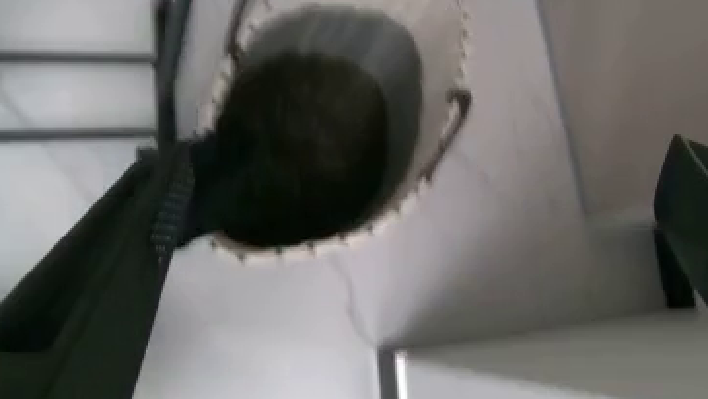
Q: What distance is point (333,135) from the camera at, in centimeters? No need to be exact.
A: It's 127 cm away.
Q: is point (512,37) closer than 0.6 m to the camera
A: no
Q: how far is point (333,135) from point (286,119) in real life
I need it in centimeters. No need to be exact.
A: Best guess: 10 cm.
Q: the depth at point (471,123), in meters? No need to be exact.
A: Its depth is about 1.42 m.
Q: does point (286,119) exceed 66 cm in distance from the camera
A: yes
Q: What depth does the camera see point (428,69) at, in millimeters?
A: Depth: 1027 mm.
